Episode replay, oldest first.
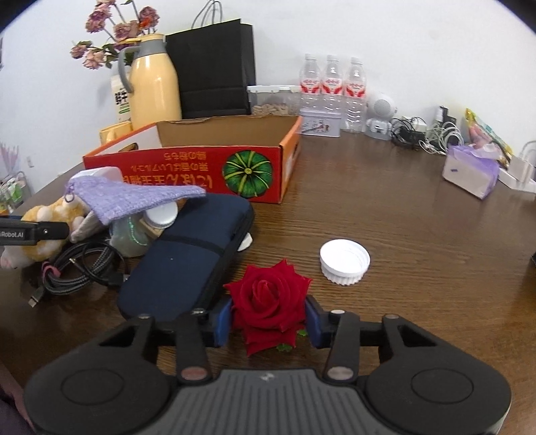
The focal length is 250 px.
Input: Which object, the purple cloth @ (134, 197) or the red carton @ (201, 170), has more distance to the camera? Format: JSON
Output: {"result": "red carton"}
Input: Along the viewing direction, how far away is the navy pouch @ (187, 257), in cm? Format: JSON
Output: {"result_cm": 17.3}
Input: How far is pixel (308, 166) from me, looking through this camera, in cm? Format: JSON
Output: {"result_cm": 40.5}
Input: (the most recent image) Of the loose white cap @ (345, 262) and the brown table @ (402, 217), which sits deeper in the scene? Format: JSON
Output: {"result": "brown table"}
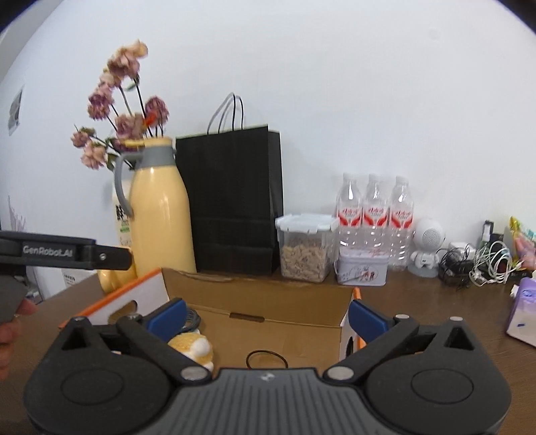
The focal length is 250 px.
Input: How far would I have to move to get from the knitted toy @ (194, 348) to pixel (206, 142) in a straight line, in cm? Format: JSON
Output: {"result_cm": 46.7}
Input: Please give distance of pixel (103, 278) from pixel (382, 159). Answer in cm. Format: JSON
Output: {"result_cm": 67.8}
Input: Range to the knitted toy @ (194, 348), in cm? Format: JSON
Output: {"result_cm": 23.9}
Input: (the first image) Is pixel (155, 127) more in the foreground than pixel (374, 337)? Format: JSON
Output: {"result": false}
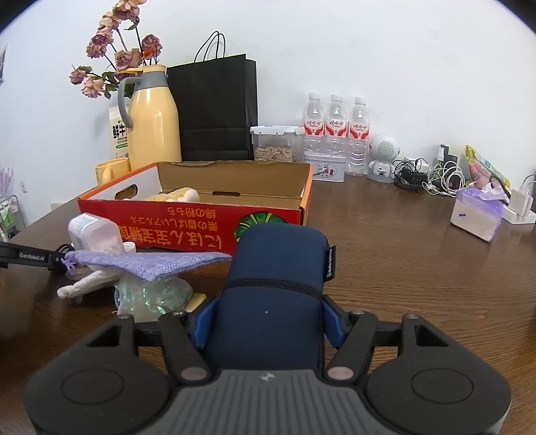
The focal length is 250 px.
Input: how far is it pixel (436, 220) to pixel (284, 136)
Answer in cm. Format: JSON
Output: {"result_cm": 39.3}
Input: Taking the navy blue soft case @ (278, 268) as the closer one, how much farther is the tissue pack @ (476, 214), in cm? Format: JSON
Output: {"result_cm": 21.6}
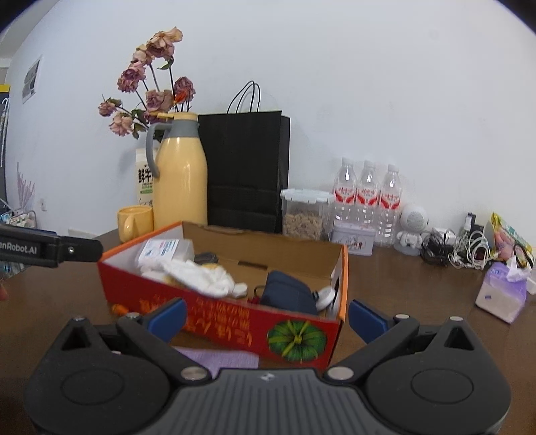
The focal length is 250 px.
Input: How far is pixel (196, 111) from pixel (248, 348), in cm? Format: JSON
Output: {"result_cm": 75.5}
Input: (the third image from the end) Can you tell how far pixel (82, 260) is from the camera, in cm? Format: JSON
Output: {"result_cm": 13.7}
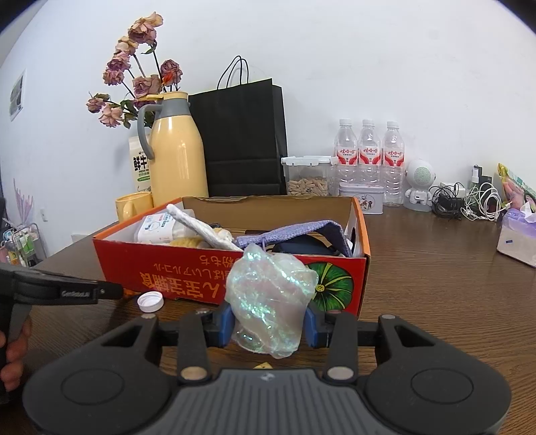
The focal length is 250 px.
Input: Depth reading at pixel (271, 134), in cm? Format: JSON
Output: {"result_cm": 55.6}
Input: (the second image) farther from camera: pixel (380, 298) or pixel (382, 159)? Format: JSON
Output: {"result": "pixel (382, 159)"}
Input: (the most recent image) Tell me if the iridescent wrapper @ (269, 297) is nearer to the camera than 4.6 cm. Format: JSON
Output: {"result": false}
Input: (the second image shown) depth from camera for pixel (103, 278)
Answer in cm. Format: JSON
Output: {"result_cm": 41.3}
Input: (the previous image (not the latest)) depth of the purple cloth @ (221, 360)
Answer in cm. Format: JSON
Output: {"result_cm": 24.2}
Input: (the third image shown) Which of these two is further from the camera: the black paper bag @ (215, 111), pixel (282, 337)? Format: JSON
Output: {"result": "black paper bag @ (215, 111)"}
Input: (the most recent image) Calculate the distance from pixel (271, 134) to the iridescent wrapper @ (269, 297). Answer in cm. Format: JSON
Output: {"result_cm": 52.3}
